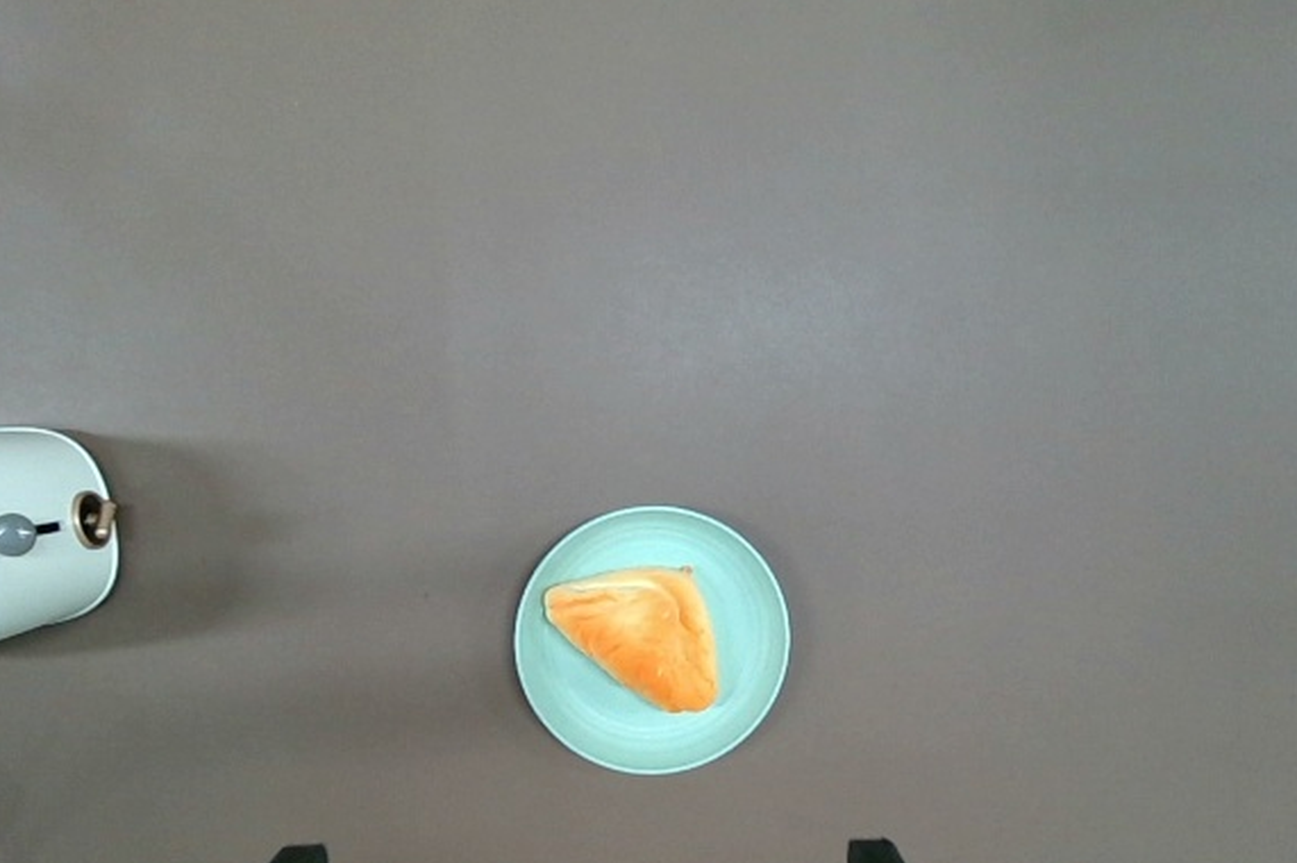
For the pastry at pixel 637,639, the width is 93 mm.
Going straight from the green plate at pixel 757,605 to the pastry at pixel 637,639 covers 98 mm.
